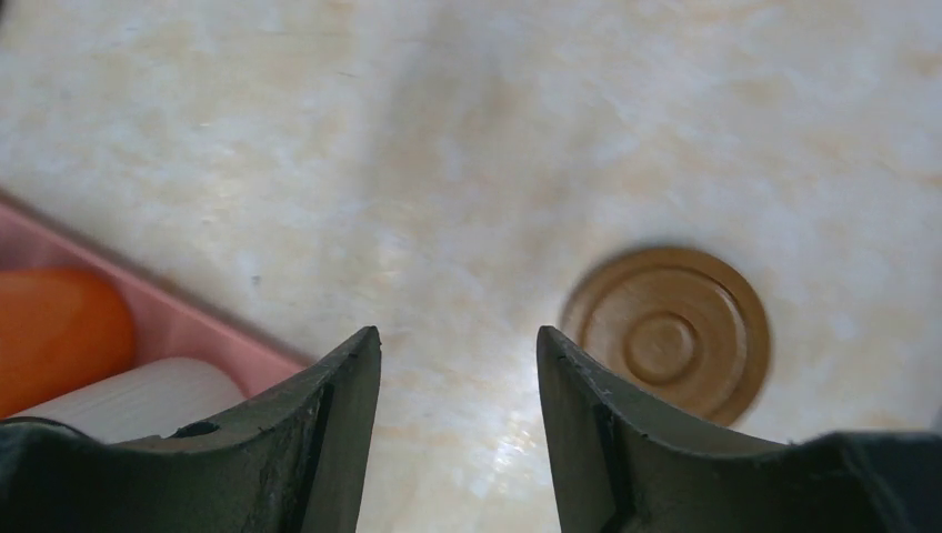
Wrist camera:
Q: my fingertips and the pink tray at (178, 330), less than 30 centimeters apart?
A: yes
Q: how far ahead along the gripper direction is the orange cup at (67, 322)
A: About 2.3 inches.
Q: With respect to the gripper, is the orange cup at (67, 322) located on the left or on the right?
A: From what I can see, left.
